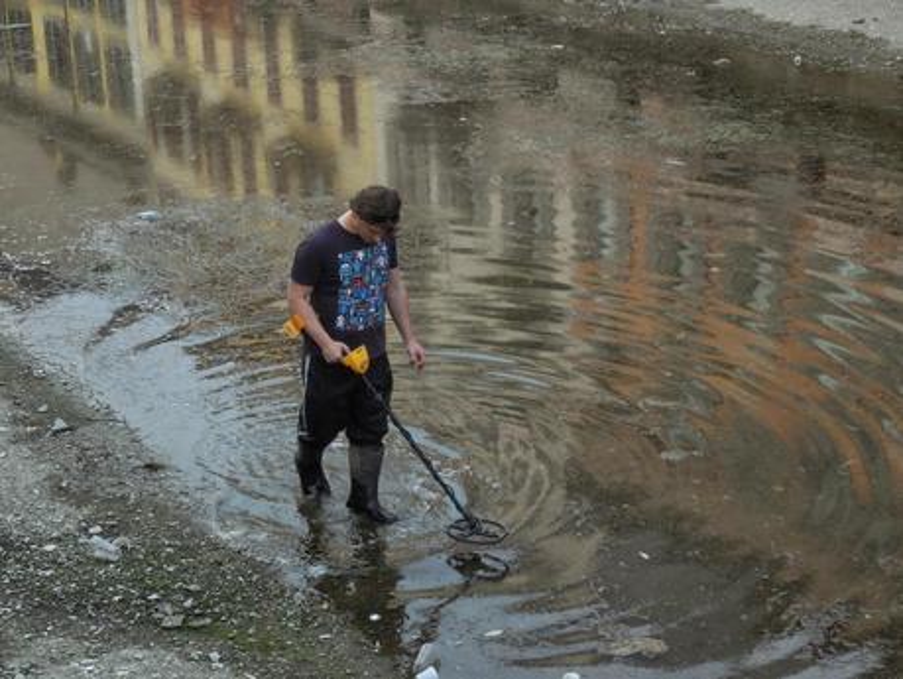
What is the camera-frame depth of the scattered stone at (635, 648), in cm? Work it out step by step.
Edge pixels: (602, 648), (668, 648)
Physical span across the view ≈ 29.8 cm
Apparent span = 668 − 602 = 66 px
Focal length ≈ 2830 px
Distance from the camera = focal length × physical span ÷ apparent span = 2830 × 29.8 ÷ 66 = 1277.8 cm
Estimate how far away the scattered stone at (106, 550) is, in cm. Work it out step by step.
Edge pixels: (86, 542), (122, 553)
Physical span across the view ≈ 19.0 cm
Apparent span = √((122 − 86)² + (553 − 542)²) = 38 px
Distance from the camera = focal length × physical span ÷ apparent span = 2830 × 19.0 ÷ 38 = 1415.0 cm
